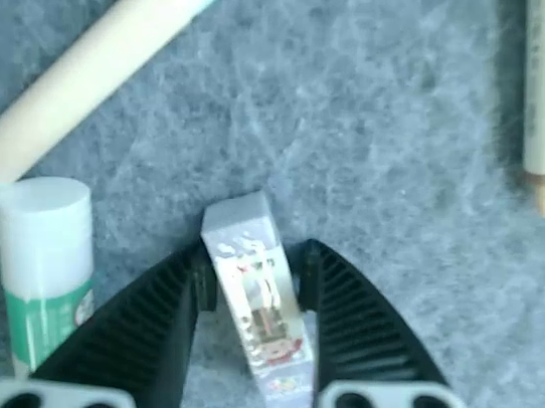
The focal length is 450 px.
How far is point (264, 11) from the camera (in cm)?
9.7
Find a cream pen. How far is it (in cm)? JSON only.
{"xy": [89, 66], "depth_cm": 9.2}
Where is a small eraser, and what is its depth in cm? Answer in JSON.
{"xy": [254, 298], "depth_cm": 10.3}
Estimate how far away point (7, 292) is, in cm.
10.4
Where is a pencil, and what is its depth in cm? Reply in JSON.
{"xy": [543, 66], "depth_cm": 9.6}
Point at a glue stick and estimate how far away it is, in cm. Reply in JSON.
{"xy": [43, 258], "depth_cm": 9.9}
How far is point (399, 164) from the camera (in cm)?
11.1
